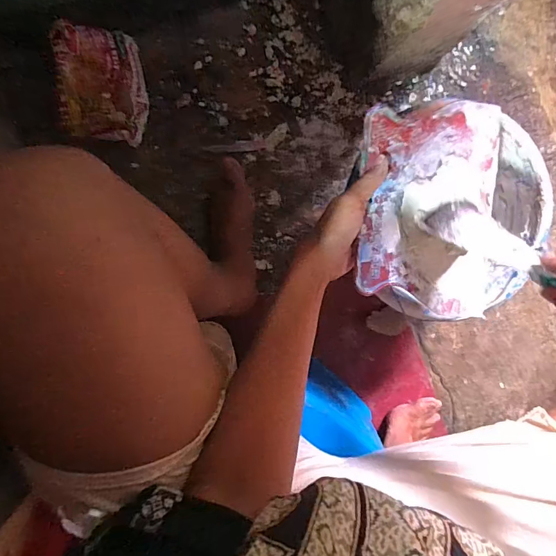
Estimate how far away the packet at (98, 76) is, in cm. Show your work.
Edges: (56, 20), (137, 146)
Actual size ≈ 19.3 cm
Size in pixels = √((137 − 56)² + (146 − 20)²) = 150 px
Focal length ≈ 410 px
Depth = focal length × actual size / size in pixels = 410 × 19.3 / 150 = 52.8 cm
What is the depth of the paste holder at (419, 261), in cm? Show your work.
Edges: (444, 99), (444, 321)
Actual size ≈ 21.5 cm
Size in pixels = 321 − 99 = 222 px
Depth = focal length × actual size / size in pixels = 410 × 21.5 / 222 = 39.7 cm
